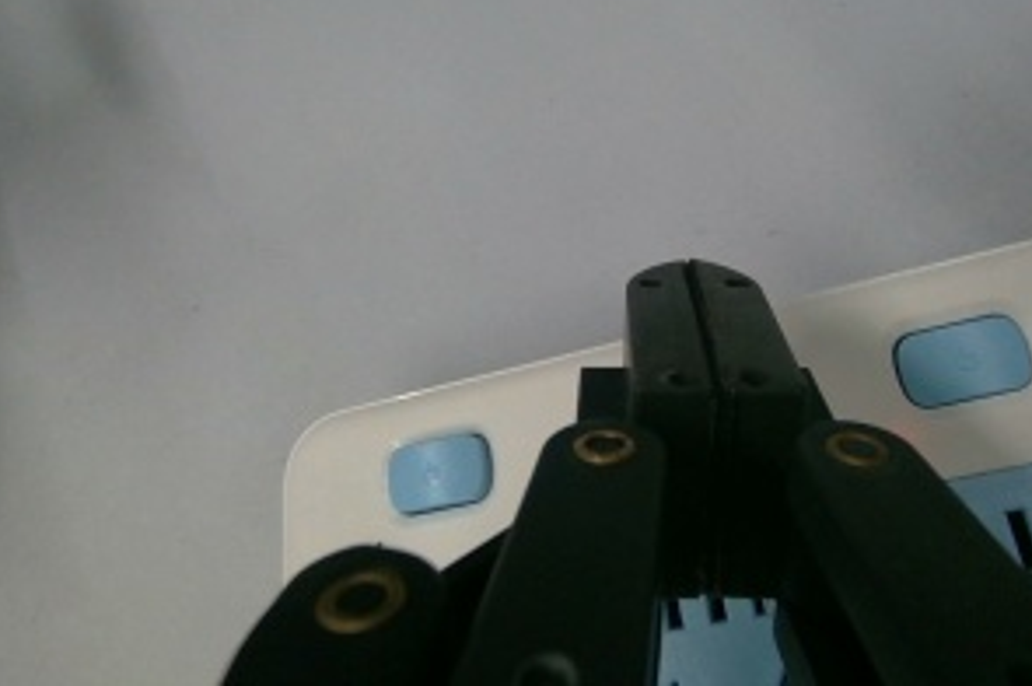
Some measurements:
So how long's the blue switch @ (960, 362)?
1.7 centimeters
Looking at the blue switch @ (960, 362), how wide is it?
1.1 centimeters
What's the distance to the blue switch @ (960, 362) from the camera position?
10.7 centimeters
